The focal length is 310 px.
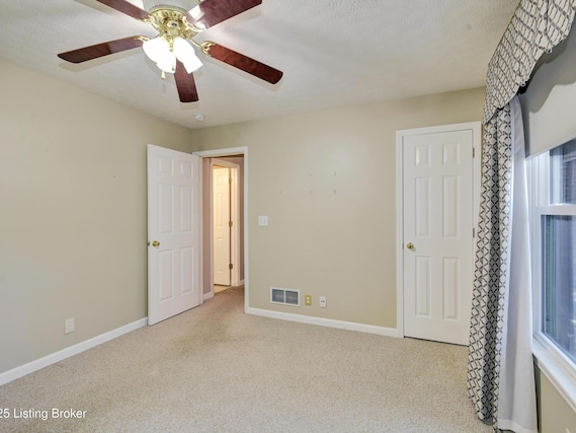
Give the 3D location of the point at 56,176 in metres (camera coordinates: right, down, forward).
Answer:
(-1.89, -0.32, 2.57)

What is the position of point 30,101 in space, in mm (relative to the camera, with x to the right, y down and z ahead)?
(-1957, -873, 2396)

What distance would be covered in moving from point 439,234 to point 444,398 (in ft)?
4.43

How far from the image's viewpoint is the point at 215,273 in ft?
17.1

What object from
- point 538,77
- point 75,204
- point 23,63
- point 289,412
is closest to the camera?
point 538,77

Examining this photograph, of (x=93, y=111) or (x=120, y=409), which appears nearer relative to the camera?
(x=120, y=409)

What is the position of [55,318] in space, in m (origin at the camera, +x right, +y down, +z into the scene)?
(-1.90, 0.84, 2.57)

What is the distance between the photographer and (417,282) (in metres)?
2.89

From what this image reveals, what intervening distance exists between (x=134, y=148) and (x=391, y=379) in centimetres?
319

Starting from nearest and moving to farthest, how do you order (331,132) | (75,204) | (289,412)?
(289,412) → (75,204) → (331,132)

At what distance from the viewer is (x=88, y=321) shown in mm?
2830

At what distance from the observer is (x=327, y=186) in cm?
326

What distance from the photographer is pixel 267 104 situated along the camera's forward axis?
10.2 feet

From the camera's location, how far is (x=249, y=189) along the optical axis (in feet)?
12.0

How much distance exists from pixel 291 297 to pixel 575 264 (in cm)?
254

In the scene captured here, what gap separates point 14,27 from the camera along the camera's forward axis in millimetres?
1839

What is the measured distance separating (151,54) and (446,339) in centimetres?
315

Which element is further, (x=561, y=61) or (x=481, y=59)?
(x=481, y=59)

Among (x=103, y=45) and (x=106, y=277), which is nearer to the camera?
(x=103, y=45)

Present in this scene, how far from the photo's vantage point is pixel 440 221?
2.79 metres

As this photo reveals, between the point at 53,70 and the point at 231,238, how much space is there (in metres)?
3.20

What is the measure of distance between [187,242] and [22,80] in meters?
2.11

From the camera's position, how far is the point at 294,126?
11.2 feet
